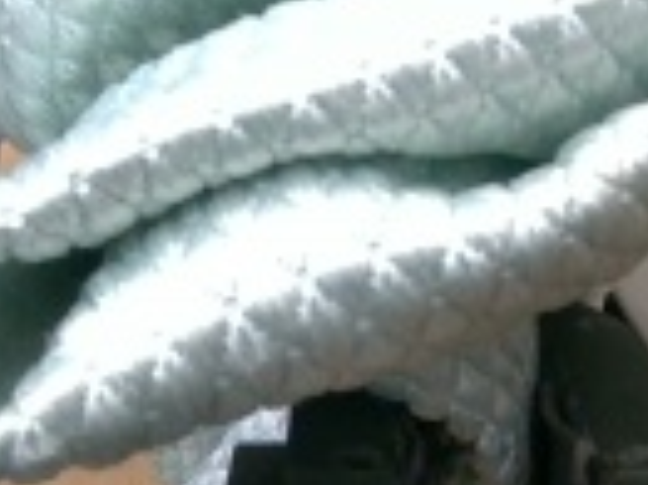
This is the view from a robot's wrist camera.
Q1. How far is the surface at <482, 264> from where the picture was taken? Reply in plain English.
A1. It's about 7.0 cm away.

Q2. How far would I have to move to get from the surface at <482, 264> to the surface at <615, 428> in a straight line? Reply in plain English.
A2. About 1.9 cm apart.

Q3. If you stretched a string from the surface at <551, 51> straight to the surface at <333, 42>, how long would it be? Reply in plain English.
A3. Approximately 1.4 cm.

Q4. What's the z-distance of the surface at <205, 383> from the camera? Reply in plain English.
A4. Roughly 7.0 cm.

